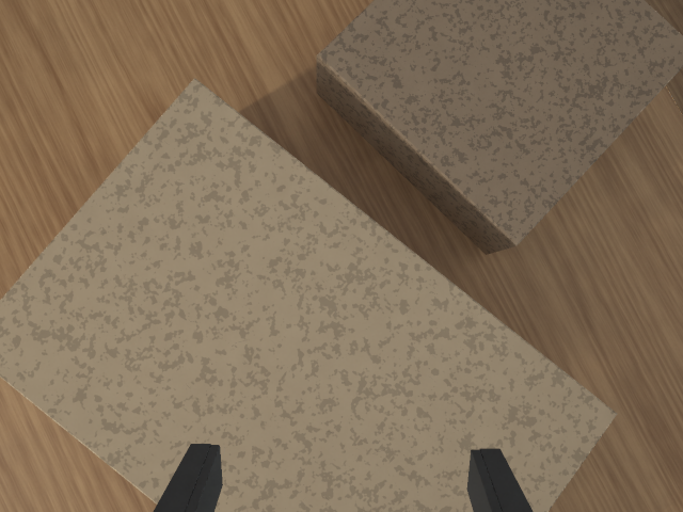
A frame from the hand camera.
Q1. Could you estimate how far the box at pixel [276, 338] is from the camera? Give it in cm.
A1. 23.0 centimeters

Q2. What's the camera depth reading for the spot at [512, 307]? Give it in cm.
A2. 29.9 centimeters

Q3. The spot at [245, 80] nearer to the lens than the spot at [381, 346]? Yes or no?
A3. no

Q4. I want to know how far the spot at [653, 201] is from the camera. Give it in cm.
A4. 30.9 centimeters

